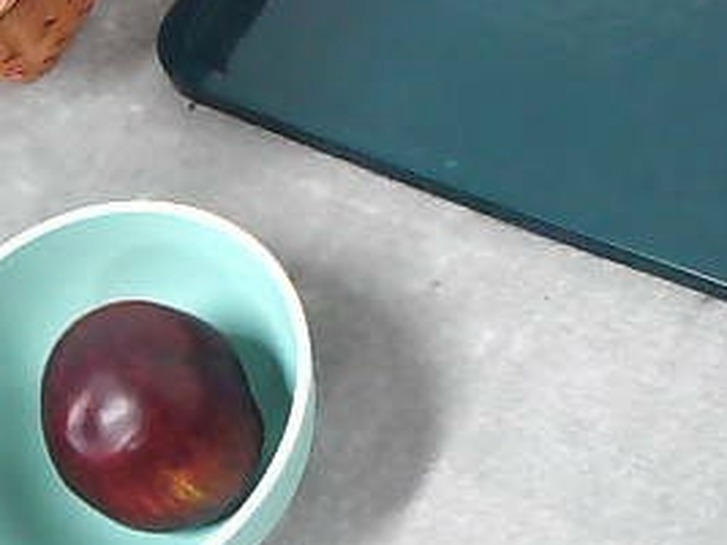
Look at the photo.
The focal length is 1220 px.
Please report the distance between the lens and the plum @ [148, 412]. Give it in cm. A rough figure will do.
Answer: 32
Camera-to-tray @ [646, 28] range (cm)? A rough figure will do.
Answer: 41
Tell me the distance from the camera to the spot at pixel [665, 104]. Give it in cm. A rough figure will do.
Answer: 39
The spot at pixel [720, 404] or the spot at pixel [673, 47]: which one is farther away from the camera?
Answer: spot at pixel [673, 47]
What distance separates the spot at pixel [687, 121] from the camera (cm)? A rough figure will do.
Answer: 39
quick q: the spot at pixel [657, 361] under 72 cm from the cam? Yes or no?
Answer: yes
